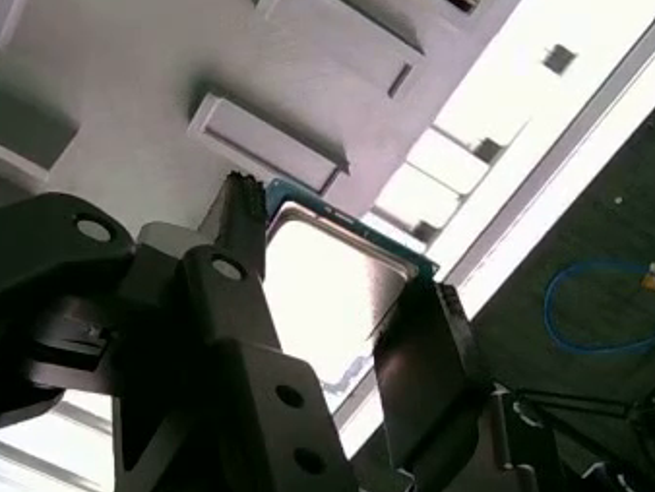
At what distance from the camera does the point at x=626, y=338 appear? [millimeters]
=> It's roughly 1386 millimeters from the lens.
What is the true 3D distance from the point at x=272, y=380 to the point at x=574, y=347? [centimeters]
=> 139.1 centimeters or so.
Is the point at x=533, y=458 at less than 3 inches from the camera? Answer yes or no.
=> no
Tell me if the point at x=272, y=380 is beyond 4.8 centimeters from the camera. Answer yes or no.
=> yes
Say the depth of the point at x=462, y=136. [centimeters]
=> Its depth is about 29.6 centimeters.
